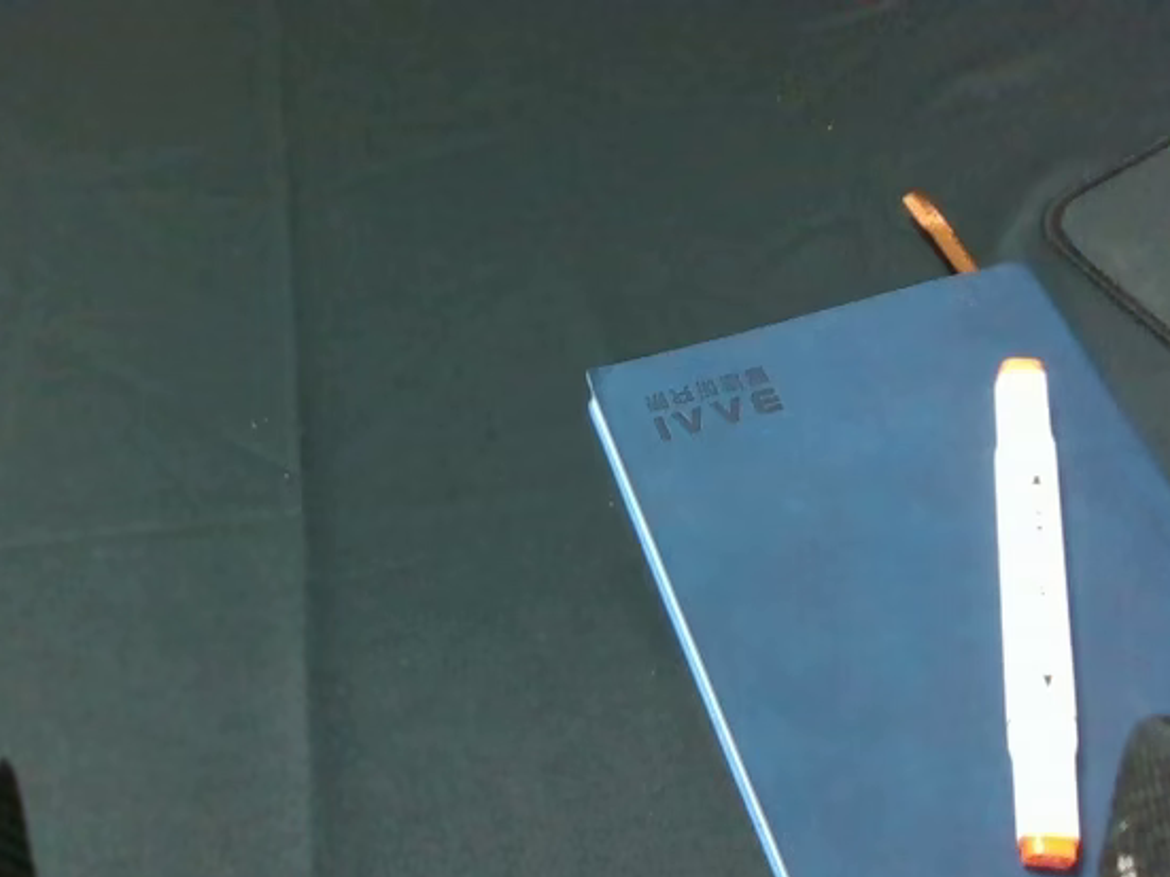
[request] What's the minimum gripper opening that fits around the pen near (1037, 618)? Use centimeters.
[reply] 1.9 centimeters
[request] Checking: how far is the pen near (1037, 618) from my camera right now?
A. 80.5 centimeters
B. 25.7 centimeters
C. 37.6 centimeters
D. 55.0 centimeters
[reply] C. 37.6 centimeters
